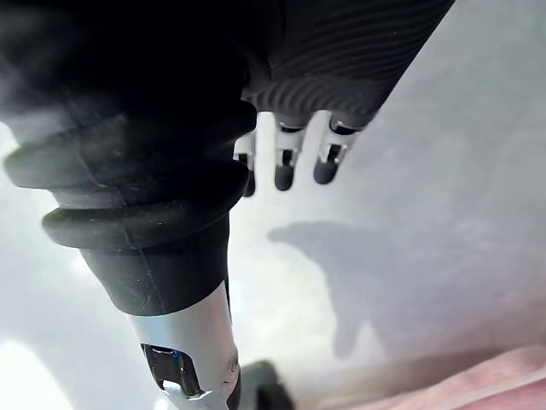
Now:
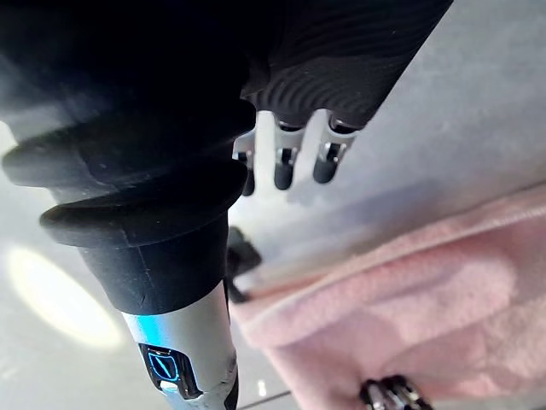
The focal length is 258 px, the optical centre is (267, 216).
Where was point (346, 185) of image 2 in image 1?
[406, 313]
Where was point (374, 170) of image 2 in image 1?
[439, 301]
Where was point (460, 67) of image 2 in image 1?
[527, 214]
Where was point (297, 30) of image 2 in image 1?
on the gripper
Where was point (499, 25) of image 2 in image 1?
out of view
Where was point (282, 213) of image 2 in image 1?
[329, 334]
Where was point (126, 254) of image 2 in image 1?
on the gripper
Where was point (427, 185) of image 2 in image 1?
[496, 327]
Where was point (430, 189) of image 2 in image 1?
[499, 331]
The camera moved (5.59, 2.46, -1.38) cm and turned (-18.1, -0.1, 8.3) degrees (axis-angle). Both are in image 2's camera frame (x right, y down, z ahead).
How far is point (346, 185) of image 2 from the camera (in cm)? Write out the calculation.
In image 1: (406, 313)
Lens distortion: small
With the camera's turn undone = (406, 313) rotated by (18.1, 0.1, -8.3) degrees = (405, 208)
Disparity in x = 405 - 346 = 59 px
Pixels from centre = 405 - 267 = 138 px
Depth = (focal length * move right - pixels from centre * move ahead) / disparity = (258 * 5.59 - 138 * (-1.38)) / 59 = (1442.22 - (-190.44)) / 59 = 1632.66 / 59 = 27.7 cm
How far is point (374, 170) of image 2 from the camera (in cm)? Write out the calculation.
In image 1: (439, 301)
Lens distortion: small
With the camera's turn undone = (439, 301) rotated by (18.1, 0.1, -8.3) degrees = (438, 192)
Disparity in x = 438 - 374 = 64 px
Pixels from centre = 438 - 267 = 171 px
Depth = (focal length * move right - pixels from centre * move ahead) / disparity = (258 * 5.59 - 171 * (-1.38)) / 64 = (1442.22 - (-235.98)) / 64 = 1678.2 / 64 = 26.2 cm
